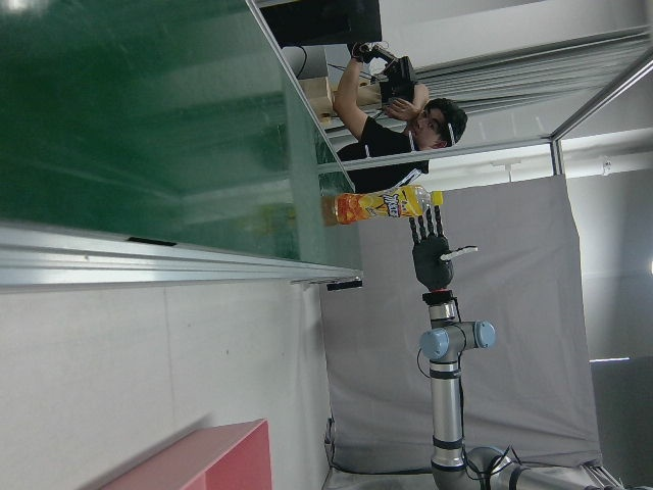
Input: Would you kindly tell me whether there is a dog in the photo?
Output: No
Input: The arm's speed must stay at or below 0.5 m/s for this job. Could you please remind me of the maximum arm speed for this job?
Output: The maximum arm speed is 0.5 m/s.
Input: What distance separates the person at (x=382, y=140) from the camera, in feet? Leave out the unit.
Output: 6.5
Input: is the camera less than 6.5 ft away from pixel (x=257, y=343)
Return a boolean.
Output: true
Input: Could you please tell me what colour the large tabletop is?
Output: Green
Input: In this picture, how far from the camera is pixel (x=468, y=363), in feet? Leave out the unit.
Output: 5.6
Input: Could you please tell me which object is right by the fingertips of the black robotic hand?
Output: A bottle with a yellow cap
